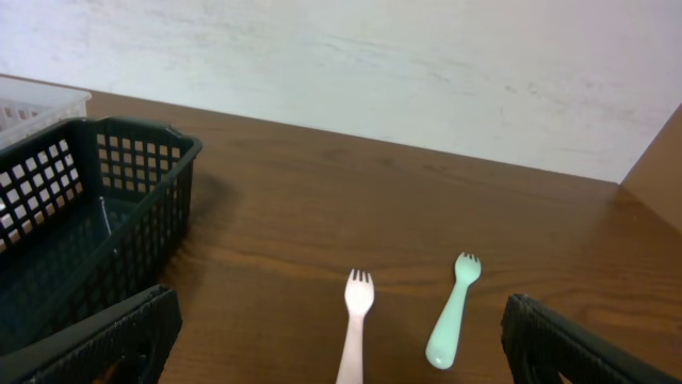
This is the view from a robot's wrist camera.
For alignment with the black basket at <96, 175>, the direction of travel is left.
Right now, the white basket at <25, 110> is 17.6 inches from the gripper tips.
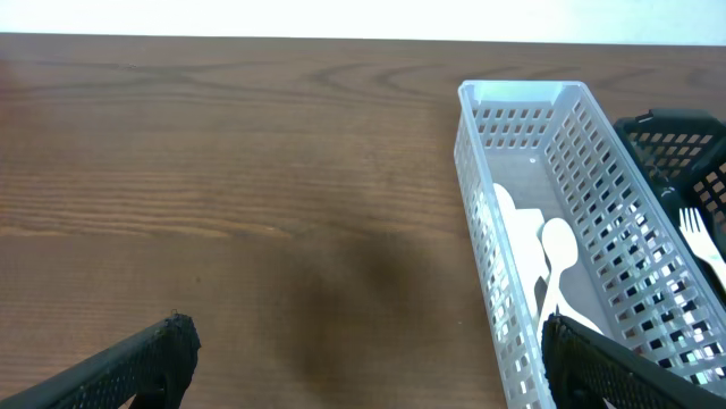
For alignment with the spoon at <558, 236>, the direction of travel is right.
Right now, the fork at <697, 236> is 16.1 inches from the gripper tips.
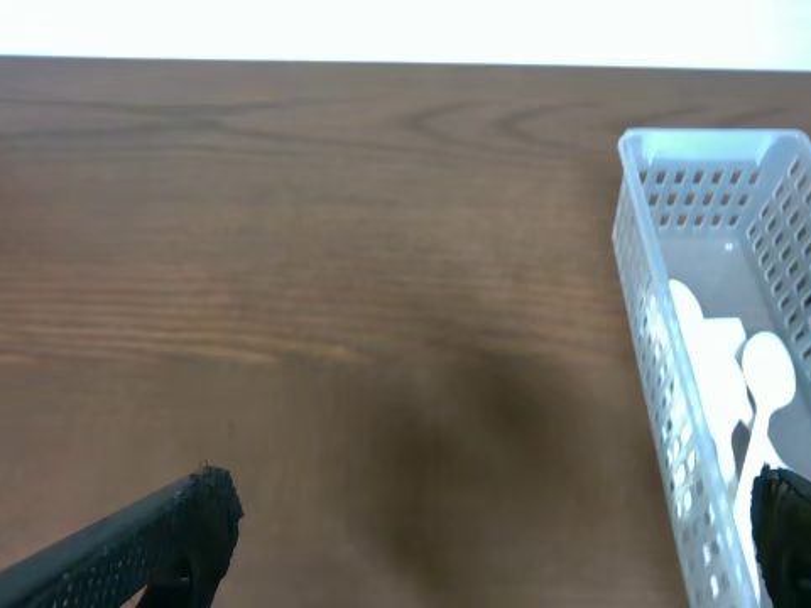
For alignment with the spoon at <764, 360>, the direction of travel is right.
